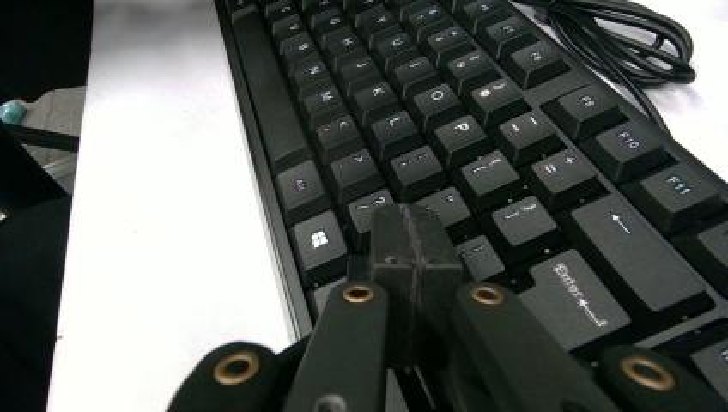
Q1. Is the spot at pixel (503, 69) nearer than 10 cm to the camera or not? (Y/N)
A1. N

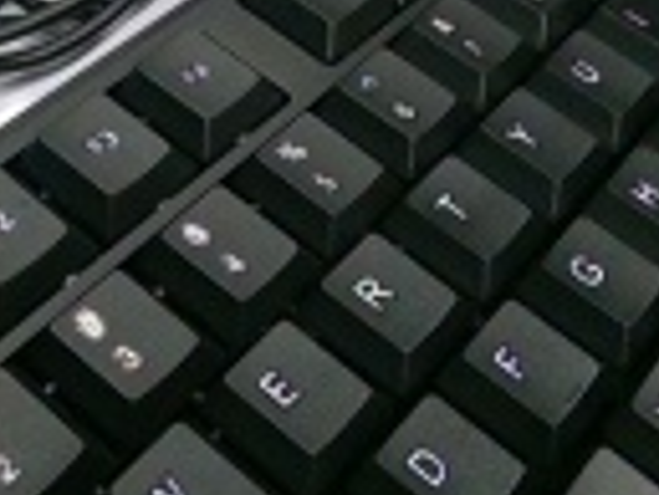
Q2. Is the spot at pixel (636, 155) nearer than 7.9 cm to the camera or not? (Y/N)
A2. N

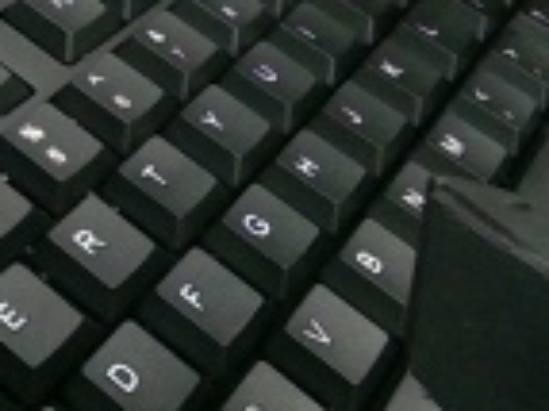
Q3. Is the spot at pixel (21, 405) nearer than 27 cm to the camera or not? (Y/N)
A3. Y

